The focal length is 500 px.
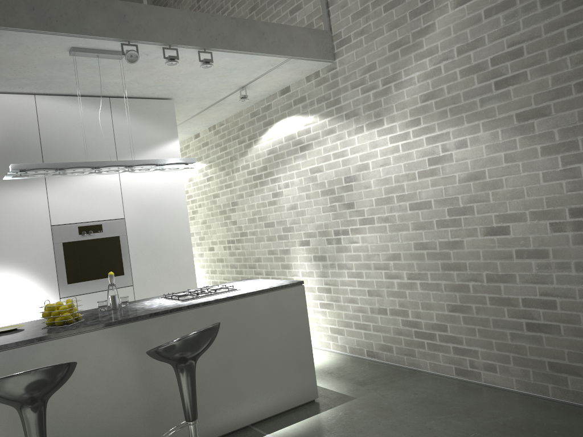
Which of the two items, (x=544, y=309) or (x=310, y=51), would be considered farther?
(x=310, y=51)

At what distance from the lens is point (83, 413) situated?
310 cm

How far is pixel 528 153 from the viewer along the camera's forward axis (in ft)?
11.5

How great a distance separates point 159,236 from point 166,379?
2266 millimetres

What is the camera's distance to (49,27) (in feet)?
11.6

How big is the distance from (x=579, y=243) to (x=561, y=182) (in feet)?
1.35

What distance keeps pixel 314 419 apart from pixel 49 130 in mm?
3612

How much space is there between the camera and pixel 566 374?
11.3 ft

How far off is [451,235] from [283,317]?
151cm

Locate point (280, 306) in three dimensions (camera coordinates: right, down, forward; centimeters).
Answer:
(-9, 69, 396)

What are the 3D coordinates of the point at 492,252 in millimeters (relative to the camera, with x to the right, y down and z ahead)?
(1512, 255, 3805)

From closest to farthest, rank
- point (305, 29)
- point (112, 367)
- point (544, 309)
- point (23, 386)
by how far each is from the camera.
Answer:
point (23, 386), point (112, 367), point (544, 309), point (305, 29)

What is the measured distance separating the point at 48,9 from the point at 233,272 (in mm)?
4401

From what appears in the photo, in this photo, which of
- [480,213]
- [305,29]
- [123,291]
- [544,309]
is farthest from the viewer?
[123,291]

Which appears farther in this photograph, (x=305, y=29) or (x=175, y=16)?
(x=305, y=29)

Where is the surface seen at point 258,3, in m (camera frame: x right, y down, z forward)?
(-0.40, -2.57, 6.03)

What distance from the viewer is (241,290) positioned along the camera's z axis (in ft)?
13.1

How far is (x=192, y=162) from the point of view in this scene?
4337 mm

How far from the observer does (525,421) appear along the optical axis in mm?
3248

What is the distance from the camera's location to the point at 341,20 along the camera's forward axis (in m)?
4.89

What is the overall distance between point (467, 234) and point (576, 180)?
3.02 ft

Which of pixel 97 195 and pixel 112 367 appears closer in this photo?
pixel 112 367

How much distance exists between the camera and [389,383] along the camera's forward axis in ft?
14.0
